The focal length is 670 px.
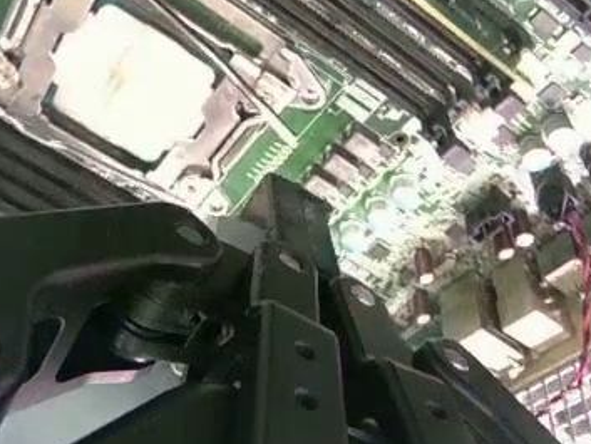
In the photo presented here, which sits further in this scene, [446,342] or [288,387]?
[446,342]

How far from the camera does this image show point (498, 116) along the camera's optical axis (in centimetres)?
19.1

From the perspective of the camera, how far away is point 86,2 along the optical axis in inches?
7.35

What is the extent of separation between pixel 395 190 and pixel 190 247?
12.6 cm

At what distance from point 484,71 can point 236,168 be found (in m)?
0.09

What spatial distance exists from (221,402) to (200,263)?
0.106 feet

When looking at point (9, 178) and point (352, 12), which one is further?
point (9, 178)

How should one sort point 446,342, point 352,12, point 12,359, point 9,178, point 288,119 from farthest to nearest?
point 9,178
point 288,119
point 352,12
point 446,342
point 12,359

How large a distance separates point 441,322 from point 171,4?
0.16 meters

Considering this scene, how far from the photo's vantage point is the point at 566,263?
22.7 centimetres

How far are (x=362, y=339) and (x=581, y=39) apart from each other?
0.13 m

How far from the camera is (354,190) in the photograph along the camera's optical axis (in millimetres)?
232

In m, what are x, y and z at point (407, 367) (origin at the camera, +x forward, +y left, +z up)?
(0.107, -0.018, -0.023)

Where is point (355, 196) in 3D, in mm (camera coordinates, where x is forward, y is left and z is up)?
(234, -21, 9)

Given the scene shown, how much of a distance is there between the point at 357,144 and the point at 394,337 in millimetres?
103

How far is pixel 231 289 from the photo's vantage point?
0.12 m

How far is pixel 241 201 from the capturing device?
24.0 cm

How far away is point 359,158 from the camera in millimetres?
218

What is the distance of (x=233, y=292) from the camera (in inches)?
4.66

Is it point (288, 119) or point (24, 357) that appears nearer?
point (24, 357)

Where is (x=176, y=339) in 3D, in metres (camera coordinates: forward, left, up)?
(0.112, 0.020, -0.020)

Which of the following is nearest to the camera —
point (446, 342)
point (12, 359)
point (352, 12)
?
point (12, 359)

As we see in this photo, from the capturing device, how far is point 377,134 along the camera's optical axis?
0.22 meters
